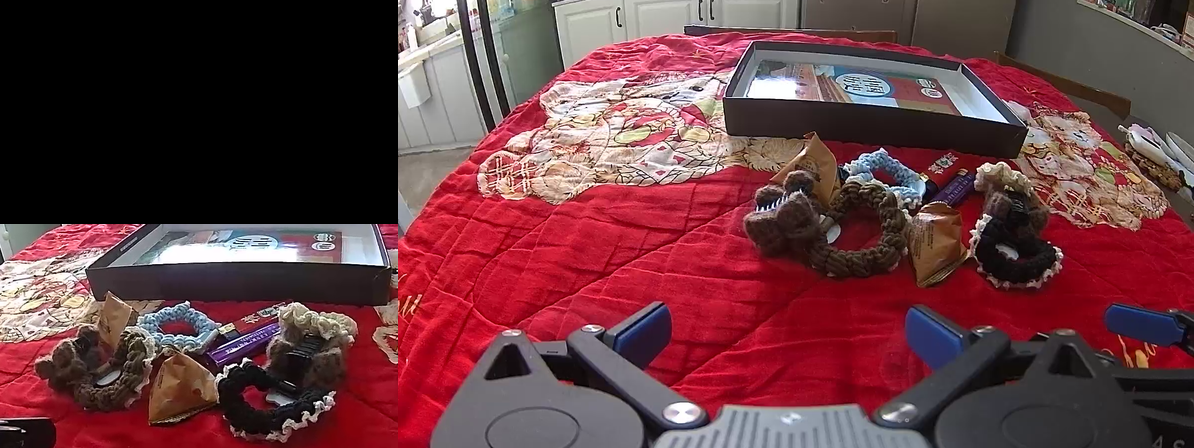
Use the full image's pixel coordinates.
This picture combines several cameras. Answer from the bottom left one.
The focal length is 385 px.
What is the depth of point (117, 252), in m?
0.45
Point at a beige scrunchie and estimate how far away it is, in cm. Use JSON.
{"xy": [326, 323], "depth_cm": 25.6}
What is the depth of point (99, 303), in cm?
40.0
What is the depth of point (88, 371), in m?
0.28
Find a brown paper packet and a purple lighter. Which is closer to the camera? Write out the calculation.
Brown paper packet: at (180, 390), depth ~ 23.9 cm
Purple lighter: at (247, 347), depth ~ 29.3 cm
Compare the depths: 23.9 < 29.3
Closer to the camera: brown paper packet
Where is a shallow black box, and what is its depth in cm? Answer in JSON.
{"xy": [237, 283], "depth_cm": 36.1}
